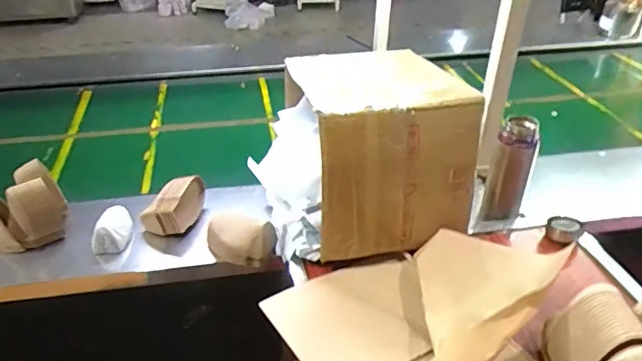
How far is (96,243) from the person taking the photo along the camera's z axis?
39.99 inches

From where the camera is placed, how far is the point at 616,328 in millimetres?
652

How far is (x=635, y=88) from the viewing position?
191.9 centimetres

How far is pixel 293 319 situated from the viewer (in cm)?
86.9

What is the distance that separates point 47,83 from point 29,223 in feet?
2.981

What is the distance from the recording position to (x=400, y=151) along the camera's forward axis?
87.4cm

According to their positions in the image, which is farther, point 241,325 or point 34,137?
point 241,325

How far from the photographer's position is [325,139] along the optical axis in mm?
842

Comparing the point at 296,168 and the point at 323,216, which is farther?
the point at 296,168

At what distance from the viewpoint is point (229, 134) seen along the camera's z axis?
1.511 meters

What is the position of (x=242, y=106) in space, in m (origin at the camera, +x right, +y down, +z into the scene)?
(-0.255, -0.241, 1.687)

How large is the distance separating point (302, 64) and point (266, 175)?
0.245 meters

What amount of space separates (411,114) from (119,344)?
1421mm

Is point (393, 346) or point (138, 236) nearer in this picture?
point (393, 346)

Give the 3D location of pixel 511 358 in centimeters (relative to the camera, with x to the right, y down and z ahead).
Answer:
(28.6, 26.7, 78.4)

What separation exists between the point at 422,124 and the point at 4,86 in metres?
1.488

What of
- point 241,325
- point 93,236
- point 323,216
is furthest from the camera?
point 241,325

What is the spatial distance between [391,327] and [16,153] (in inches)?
46.22

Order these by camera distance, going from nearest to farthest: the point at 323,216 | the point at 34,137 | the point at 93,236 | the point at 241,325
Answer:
the point at 323,216 → the point at 93,236 → the point at 34,137 → the point at 241,325

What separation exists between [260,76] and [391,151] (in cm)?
107.5

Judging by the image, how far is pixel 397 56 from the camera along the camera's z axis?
3.501ft

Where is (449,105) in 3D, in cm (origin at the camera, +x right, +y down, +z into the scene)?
(20.8, -12.2, 86.4)

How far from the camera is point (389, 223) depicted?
0.914 m
